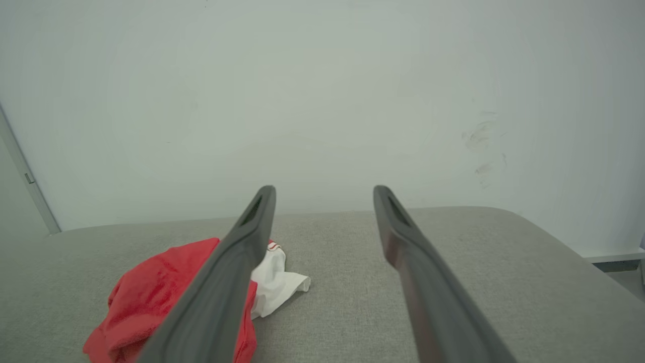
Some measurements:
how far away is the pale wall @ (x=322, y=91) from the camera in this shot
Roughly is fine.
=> Approximately 24 inches.
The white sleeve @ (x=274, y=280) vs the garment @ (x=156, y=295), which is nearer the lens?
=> The garment.
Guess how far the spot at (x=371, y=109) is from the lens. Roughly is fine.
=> Approximately 24 inches.
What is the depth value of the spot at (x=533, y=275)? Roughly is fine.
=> Approximately 12 inches.
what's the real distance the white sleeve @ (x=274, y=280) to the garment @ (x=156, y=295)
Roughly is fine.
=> Approximately 5 inches.
